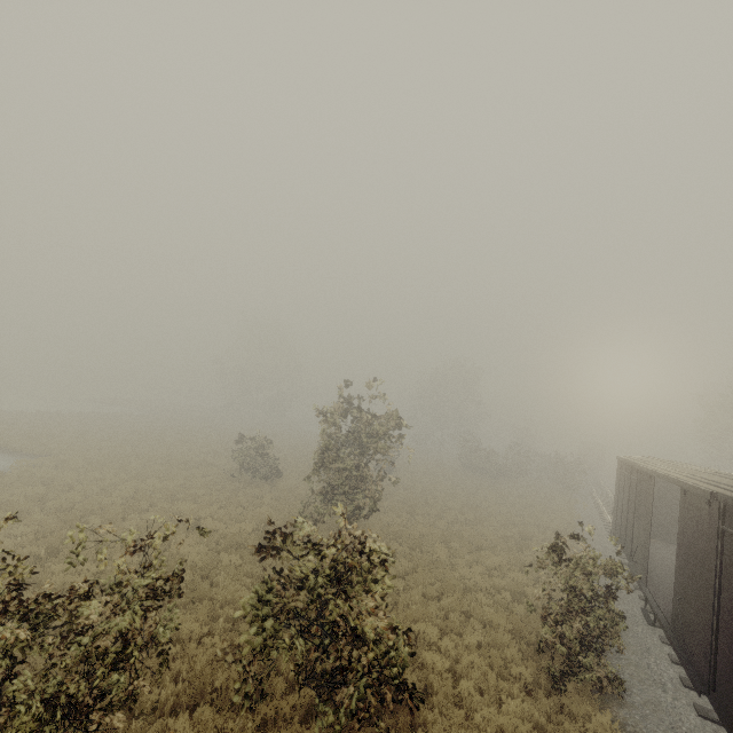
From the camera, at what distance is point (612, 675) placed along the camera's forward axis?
9.01 meters

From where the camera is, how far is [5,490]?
14.8 metres

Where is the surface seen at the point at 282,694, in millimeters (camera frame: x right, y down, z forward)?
(-1715, 6687, 7469)

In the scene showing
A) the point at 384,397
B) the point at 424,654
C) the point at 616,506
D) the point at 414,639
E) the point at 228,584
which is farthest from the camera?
the point at 616,506

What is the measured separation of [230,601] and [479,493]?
23.7 m

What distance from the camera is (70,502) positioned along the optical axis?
15.0m

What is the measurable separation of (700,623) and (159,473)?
72.8ft

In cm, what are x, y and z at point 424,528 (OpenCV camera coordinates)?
(281, 787, 1780)

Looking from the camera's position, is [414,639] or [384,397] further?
[384,397]

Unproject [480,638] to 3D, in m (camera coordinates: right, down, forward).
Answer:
(3.00, 7.16, 9.64)

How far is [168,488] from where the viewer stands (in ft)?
57.7

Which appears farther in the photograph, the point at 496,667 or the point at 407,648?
the point at 496,667

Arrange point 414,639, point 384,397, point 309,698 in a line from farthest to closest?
1. point 384,397
2. point 414,639
3. point 309,698

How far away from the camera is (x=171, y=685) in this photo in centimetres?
676

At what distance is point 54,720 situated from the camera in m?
4.19

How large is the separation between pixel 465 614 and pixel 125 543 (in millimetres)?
10337

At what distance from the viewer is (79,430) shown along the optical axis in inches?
1166

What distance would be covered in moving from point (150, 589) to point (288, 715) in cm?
357

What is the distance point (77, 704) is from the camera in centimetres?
465

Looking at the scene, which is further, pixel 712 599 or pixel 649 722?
pixel 649 722
